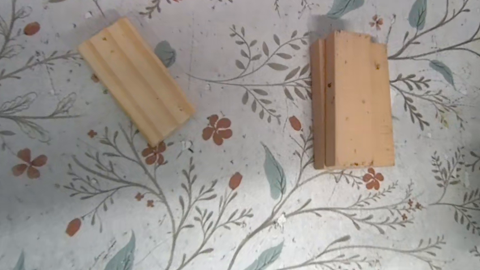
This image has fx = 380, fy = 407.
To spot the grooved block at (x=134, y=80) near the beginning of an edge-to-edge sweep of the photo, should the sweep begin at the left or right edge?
left
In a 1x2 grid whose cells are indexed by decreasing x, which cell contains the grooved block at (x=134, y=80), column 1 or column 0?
column 1
